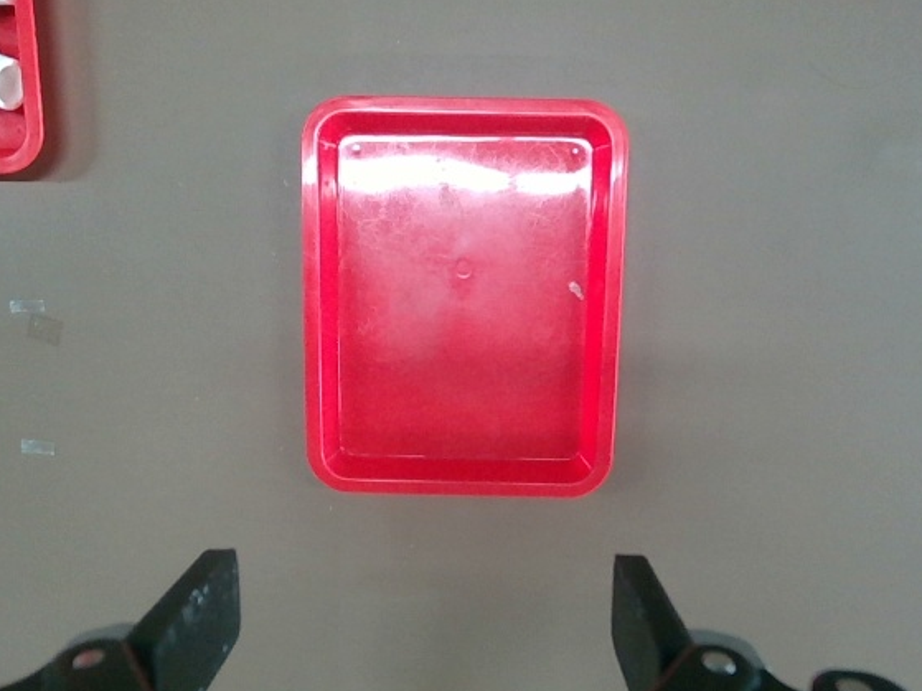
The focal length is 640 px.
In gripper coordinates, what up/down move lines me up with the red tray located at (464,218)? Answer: up: 11.5 cm
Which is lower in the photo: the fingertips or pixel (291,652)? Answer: pixel (291,652)
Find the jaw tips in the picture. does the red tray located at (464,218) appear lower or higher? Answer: higher
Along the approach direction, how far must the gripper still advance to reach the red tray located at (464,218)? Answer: 40.4 cm
